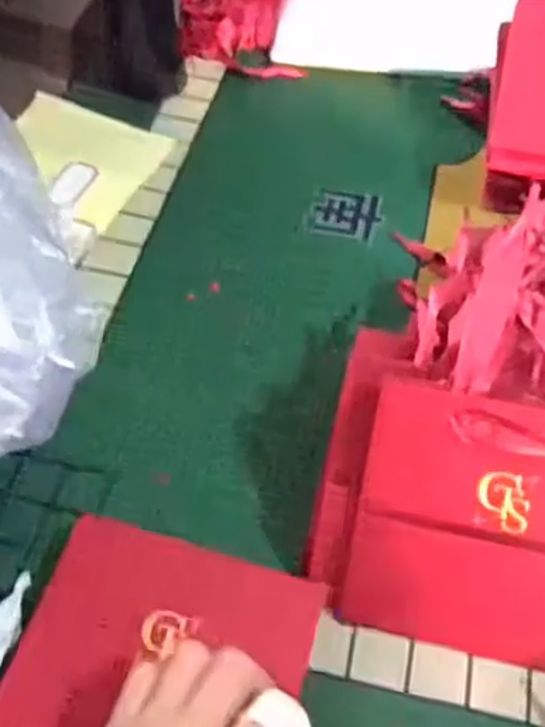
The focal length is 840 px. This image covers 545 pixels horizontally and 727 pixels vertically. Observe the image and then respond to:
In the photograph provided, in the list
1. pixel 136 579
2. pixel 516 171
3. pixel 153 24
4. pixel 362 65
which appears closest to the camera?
pixel 136 579

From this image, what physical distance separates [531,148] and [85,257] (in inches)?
13.11

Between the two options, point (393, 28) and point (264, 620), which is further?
point (393, 28)

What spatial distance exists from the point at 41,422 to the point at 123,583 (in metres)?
0.096

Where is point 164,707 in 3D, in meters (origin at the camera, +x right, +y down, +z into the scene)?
(-0.045, 0.144, 0.354)

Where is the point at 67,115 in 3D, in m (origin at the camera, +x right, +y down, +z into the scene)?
(-0.172, -0.208, 0.705)

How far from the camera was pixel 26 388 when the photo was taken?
1.314 feet

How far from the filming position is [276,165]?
681 mm

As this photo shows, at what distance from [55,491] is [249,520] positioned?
0.116m

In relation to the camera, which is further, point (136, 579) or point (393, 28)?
point (393, 28)

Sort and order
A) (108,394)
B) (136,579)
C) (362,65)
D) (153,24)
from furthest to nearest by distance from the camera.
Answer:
(362,65), (153,24), (108,394), (136,579)

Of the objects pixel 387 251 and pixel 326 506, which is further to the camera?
pixel 387 251

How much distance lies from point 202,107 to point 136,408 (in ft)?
1.013

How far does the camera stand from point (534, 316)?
1.544 ft

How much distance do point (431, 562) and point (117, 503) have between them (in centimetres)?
18.5

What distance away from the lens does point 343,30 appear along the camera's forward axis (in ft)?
2.543

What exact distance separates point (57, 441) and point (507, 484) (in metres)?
0.263

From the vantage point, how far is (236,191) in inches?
26.08

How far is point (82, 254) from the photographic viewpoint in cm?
61.8

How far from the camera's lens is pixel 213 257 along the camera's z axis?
2.030ft

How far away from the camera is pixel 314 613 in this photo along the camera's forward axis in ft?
1.473

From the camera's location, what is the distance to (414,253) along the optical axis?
0.622m

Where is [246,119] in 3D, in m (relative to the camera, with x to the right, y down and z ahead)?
(-0.022, -0.206, 0.712)
